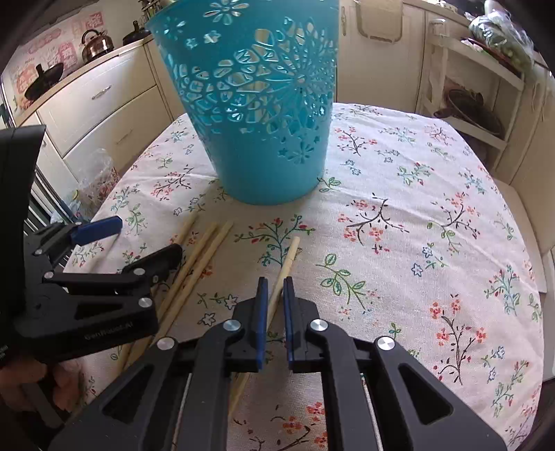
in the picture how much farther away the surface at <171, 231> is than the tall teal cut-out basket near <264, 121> About 61 millimeters.
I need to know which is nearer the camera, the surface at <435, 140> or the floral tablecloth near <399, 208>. The floral tablecloth near <399, 208>.
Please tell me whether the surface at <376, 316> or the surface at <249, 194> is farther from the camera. The surface at <249, 194>.
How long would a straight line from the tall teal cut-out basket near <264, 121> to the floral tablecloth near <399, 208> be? About 126 millimeters.
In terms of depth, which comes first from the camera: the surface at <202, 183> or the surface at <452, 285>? The surface at <452, 285>.
